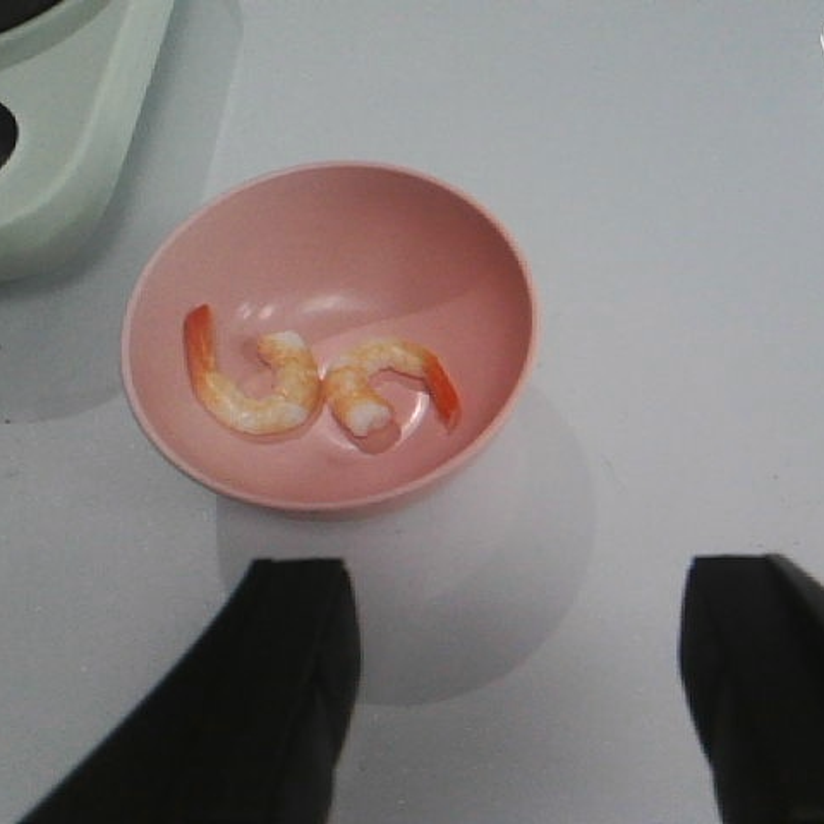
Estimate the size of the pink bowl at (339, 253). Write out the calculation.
Real span: about 13.2 cm
Opposite edges: (122, 339), (534, 339)
Span in pixels = 534 - 122 = 412 px
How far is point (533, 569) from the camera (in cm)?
30.0
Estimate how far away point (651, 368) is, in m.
0.339
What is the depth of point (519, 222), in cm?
37.4
